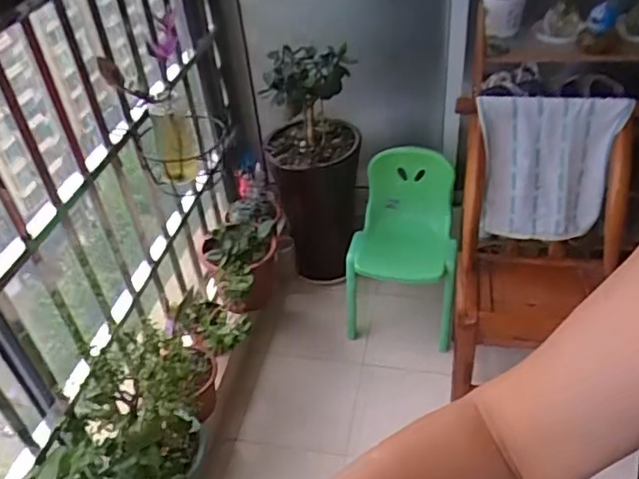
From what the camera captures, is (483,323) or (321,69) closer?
(483,323)

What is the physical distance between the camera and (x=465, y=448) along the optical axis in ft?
1.187

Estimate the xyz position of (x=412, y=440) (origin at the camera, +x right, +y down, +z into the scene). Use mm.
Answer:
(55, 121, 361)

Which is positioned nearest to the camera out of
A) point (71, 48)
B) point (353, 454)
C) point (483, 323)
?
point (71, 48)

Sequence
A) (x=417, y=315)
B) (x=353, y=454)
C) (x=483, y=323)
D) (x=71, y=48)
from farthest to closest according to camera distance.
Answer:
1. (x=417, y=315)
2. (x=353, y=454)
3. (x=483, y=323)
4. (x=71, y=48)

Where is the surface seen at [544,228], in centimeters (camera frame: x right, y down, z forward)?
(56.2, -2.9, 151.4)

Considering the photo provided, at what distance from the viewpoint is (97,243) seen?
1270mm

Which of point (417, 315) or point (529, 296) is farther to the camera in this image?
point (417, 315)

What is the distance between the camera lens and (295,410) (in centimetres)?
165.4

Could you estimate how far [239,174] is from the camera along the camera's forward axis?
1.958 metres

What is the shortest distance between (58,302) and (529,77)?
1240 millimetres

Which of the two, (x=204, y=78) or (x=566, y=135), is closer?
(x=566, y=135)

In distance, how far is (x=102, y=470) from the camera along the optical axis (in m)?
1.122

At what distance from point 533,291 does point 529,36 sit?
0.636 meters

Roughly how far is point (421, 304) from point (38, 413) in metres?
1.148

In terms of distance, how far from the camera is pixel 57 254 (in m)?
1.120

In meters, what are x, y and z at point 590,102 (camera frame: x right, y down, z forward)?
(0.643, -0.326, 1.446)

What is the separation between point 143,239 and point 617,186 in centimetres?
113.2

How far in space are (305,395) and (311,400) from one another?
22 millimetres

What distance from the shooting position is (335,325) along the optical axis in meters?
1.920

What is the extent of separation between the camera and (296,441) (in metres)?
1.565

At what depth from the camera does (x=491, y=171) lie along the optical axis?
1.547 meters

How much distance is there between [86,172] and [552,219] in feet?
3.590
